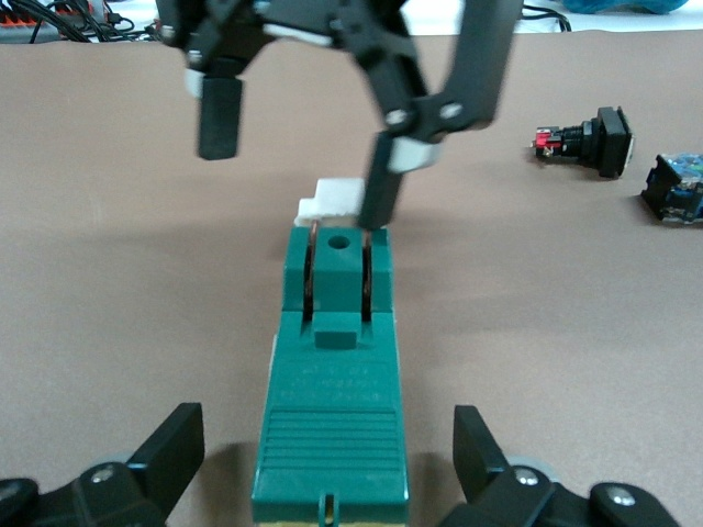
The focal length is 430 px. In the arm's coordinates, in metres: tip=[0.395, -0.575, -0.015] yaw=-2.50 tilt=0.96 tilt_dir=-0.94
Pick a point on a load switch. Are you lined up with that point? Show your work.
Load switch: at (335, 384)
Spot straight below the gripper: (328, 429)
Offset right in the image: about 0.004 m
Offset up in the image: about -0.003 m
Image right, in the arm's axes = (cos(yaw), sin(yaw)) = (cos(-2.50), sin(-2.50)) = (-0.801, -0.598)
Image up, in the arm's axes = (-sin(yaw), cos(yaw)) = (0.598, -0.801)
Move = offset right * image right + offset up * image up = 0.004 * (-0.801, -0.598) + (-0.003) * (0.598, -0.801) = (-0.005, 0.000) m
Target = tip + move = (0.395, -0.575) + (-0.005, 0.000) = (0.390, -0.575) m
Length of the move = sqrt((-0.005)^2 + 0.000^2) = 0.005 m
Lined up (within 0.02 m)? 0.005 < 0.02, so yes
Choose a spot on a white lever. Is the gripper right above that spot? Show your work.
White lever: at (332, 199)
Spot straight below the gripper: (328, 429)
Offset right in the image: about 0.001 m
Offset up in the image: about 0.084 m
Image right, in the arm's axes = (cos(yaw), sin(yaw)) = (cos(-2.50), sin(-2.50)) = (-0.801, -0.598)
Image up, in the arm's axes = (-sin(yaw), cos(yaw)) = (0.598, -0.801)
Move = offset right * image right + offset up * image up = 0.001 * (-0.801, -0.598) + 0.084 * (0.598, -0.801) = (0.049, -0.068) m
Target = tip + move = (0.395, -0.575) + (0.049, -0.068) = (0.444, -0.643) m
Length of the move = sqrt(0.049^2 + (-0.068)^2) = 0.084 m
Lined up (within 0.02 m)? 0.084 >= 0.02, so no
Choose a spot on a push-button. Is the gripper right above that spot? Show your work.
Push-button: at (588, 141)
Spot straight below the gripper: (328, 429)
Offset right in the image: about 0.182 m
Offset up in the image: about 0.207 m
Image right, in the arm's axes = (cos(yaw), sin(yaw)) = (cos(-2.50), sin(-2.50)) = (-0.801, -0.598)
Image up, in the arm's axes = (-sin(yaw), cos(yaw)) = (0.598, -0.801)
Move = offset right * image right + offset up * image up = 0.182 * (-0.801, -0.598) + 0.207 * (0.598, -0.801) = (-0.022, -0.275) m
Target = tip + move = (0.395, -0.575) + (-0.022, -0.275) = (0.373, -0.850) m
Length of the move = sqrt((-0.022)^2 + (-0.275)^2) = 0.276 m
Lined up (within 0.02 m)? 0.276 >= 0.02, so no
